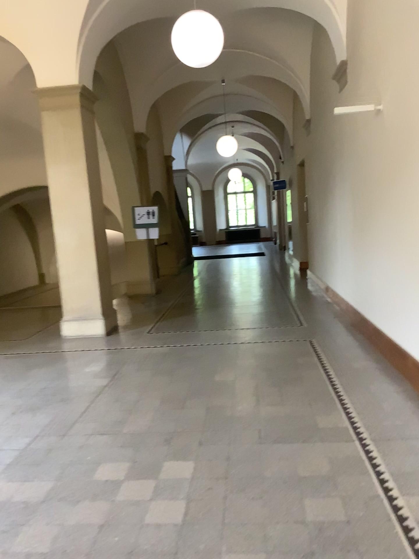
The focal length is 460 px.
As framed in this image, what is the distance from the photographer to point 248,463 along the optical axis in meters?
2.85

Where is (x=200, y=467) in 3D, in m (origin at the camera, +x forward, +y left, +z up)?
(2.82, 0.05, -1.18)

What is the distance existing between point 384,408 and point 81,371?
9.49 ft

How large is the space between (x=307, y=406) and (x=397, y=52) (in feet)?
9.43

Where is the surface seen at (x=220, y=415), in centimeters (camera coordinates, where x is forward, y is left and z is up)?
(356, -9, -109)

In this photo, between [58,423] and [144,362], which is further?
[144,362]

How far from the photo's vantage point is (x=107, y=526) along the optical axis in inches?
90.4

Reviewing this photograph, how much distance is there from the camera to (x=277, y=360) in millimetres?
4836

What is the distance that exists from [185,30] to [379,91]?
1.80 metres

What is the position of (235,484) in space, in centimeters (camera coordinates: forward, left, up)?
(262, -15, -119)

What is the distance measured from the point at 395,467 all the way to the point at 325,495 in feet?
1.72

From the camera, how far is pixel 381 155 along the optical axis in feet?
13.6

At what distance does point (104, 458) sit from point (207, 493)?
2.57 feet

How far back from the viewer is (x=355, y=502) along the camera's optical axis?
2.40m

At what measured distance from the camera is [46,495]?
2.59 meters

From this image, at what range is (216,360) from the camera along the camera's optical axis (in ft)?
16.1

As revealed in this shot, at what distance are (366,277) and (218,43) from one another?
2.70 m

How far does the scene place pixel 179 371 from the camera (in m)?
4.62

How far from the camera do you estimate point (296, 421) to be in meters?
3.41
